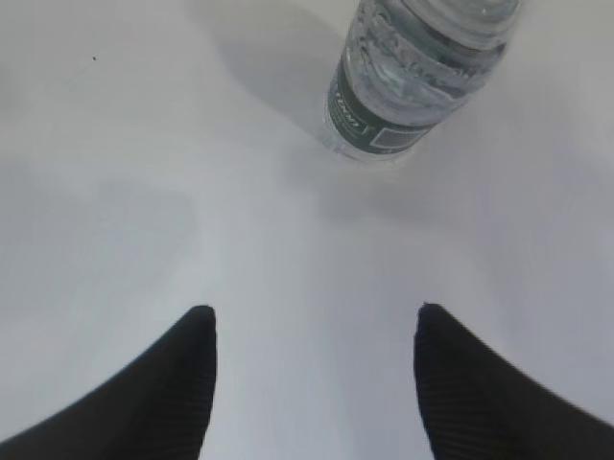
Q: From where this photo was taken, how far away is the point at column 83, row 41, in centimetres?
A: 27.4
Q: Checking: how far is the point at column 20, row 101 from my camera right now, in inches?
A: 10.5
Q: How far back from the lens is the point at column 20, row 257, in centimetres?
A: 25.8
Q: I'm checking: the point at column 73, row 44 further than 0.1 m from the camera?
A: Yes
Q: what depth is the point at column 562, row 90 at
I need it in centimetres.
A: 29.4
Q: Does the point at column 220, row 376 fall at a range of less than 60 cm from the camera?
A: Yes
